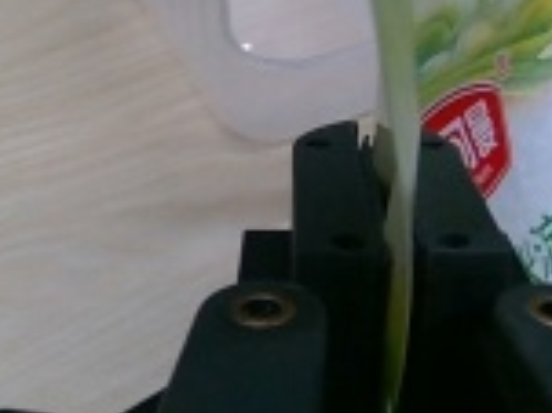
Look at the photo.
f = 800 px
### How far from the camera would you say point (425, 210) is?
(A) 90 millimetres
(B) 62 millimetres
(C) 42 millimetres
(A)

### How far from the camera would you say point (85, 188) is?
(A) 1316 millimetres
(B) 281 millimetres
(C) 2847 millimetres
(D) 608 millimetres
(B)

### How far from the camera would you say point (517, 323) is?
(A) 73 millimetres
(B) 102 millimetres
(A)

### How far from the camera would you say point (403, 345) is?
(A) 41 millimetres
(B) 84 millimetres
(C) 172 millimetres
(B)

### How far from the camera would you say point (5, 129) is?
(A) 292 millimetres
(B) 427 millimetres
(A)

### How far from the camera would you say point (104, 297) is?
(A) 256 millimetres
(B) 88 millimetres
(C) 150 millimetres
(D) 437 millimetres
(A)

